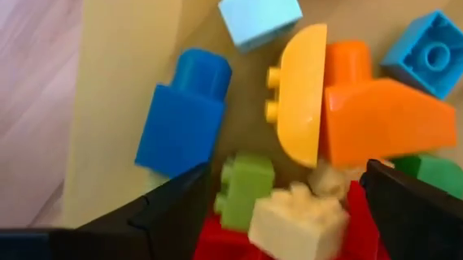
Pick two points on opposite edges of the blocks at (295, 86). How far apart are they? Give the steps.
Real span ~ 5.8 cm
Edges: (290, 156), (300, 30)
Span in pixels = sqrt((300 - 290)**2 + (156 - 30)**2) = 126 px
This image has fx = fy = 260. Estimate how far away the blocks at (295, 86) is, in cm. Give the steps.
Distance from the camera = focal length * real span / span in pixels = 260 * 5.8 / 126 = 12.0 cm
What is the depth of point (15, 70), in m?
0.142
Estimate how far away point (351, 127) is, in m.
0.122
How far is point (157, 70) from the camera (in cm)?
14.7
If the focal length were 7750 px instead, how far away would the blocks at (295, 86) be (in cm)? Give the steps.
Distance from the camera = focal length * real span / span in pixels = 7750 * 5.8 / 126 = 356.7 cm
